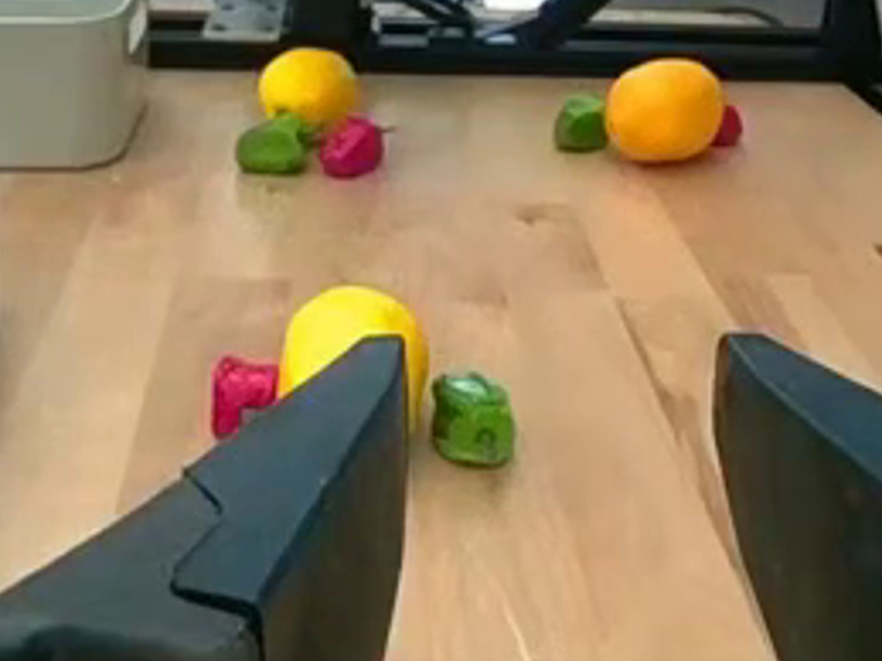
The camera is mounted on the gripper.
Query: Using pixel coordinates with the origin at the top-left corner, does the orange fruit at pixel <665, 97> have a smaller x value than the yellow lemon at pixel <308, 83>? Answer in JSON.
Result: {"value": "no"}
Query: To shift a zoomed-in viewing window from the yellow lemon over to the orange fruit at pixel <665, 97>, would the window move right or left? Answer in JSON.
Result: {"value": "right"}
